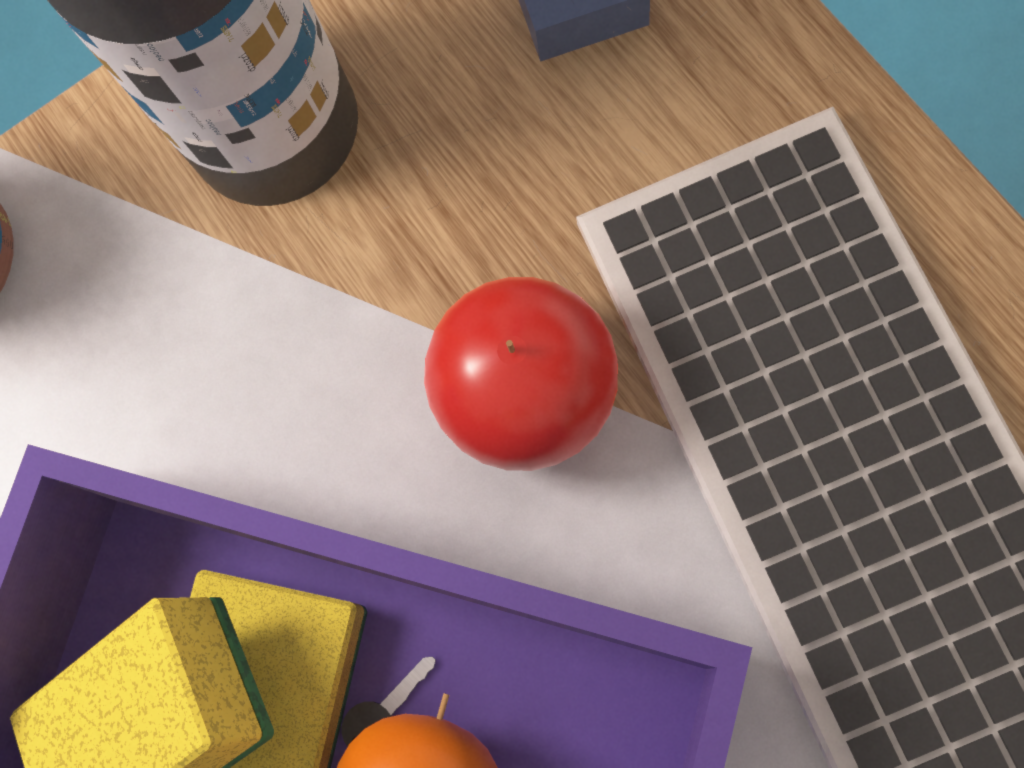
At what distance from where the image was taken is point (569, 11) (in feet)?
1.842

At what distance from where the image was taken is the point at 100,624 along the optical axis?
21.24 inches

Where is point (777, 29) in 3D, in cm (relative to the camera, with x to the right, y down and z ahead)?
(12.9, -17.3, 58.0)

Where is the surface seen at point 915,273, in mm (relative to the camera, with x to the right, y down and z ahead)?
(179, -49, 528)

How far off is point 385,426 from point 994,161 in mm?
1094

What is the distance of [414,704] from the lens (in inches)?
20.34

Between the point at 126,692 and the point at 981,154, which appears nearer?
the point at 126,692

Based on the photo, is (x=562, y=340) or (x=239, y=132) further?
(x=239, y=132)

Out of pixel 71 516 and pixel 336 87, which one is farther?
pixel 336 87

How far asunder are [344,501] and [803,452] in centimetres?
20.6

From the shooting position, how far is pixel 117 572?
0.544 meters

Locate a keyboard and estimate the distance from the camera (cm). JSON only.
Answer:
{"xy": [834, 443], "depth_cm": 51.1}

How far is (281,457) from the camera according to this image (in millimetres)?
553

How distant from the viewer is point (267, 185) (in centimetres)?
56.2

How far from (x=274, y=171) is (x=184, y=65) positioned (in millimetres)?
102

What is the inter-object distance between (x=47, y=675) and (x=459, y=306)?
9.77 inches

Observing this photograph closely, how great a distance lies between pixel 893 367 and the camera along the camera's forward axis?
516 mm

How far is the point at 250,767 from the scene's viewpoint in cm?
49.4
